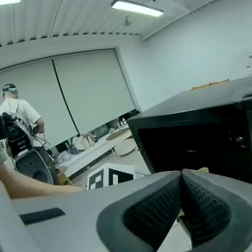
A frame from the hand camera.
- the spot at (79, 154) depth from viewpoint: 3.26 m.
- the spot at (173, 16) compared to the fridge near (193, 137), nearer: The fridge near (193, 137).
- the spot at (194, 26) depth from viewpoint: 2.65 m.
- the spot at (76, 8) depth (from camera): 2.11 m.
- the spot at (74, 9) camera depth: 2.12 m.
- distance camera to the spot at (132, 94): 4.17 m.
